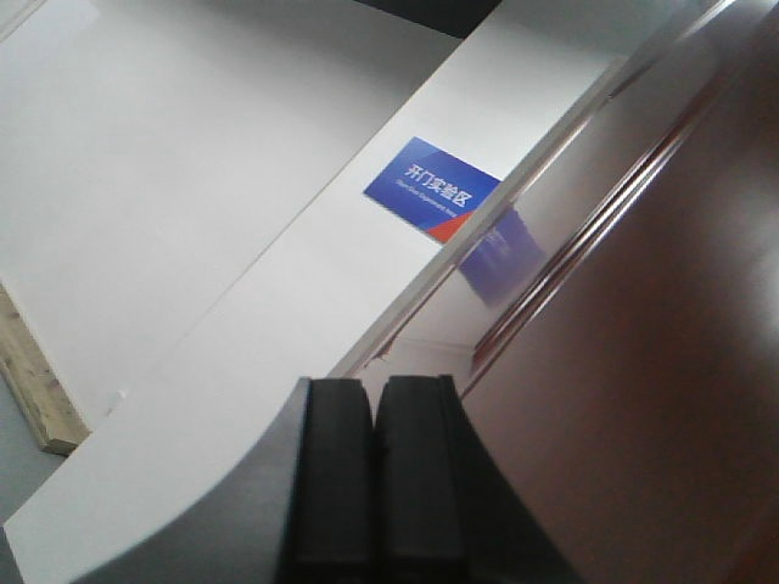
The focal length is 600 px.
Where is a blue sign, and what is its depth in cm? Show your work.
Position in the image: (432, 187)
Endpoints: (408, 223), (452, 154)
Apparent size = √((452 − 408)² + (223 − 154)²) = 82 px
Actual size ≈ 30.0 cm
Distance = focal length × actual size ÷ apparent size = 600 × 30.0 ÷ 82 = 219.5 cm
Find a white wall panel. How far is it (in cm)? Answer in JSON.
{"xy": [172, 183], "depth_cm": 356.6}
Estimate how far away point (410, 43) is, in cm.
342.6
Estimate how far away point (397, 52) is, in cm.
342.9
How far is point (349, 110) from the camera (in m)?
3.33
